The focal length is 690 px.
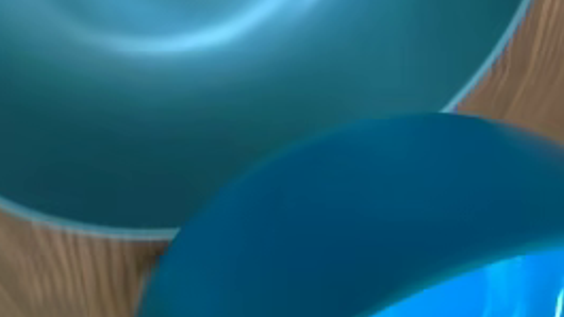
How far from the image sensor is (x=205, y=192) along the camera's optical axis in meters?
0.23

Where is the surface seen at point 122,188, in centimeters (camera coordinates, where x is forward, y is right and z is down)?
(22.5, -5.3, 1.0)

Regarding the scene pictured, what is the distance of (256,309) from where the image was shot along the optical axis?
75 millimetres

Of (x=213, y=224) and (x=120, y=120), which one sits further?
(x=120, y=120)

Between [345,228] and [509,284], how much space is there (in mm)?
54

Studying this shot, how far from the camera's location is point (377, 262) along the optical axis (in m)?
0.07

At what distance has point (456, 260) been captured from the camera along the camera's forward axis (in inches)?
2.69

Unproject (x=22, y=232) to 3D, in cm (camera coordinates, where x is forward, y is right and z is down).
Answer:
(36.4, -14.3, 4.1)

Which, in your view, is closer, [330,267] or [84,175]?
[330,267]

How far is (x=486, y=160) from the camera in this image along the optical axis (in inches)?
3.36

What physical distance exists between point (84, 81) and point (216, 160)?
54 mm

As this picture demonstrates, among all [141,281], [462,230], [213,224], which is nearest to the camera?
[462,230]

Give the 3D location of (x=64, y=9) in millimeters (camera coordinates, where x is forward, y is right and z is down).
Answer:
(225, -73, -50)

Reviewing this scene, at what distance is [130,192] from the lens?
0.742ft

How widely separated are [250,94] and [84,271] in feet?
0.69

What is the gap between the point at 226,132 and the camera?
9.73 inches

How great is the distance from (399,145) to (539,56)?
320 millimetres

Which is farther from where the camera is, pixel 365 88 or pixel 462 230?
pixel 365 88

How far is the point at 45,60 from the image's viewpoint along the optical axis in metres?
0.22

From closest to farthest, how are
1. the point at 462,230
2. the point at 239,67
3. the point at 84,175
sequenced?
the point at 462,230, the point at 84,175, the point at 239,67

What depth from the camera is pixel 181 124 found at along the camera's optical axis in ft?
0.81

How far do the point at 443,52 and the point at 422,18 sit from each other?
0.01m
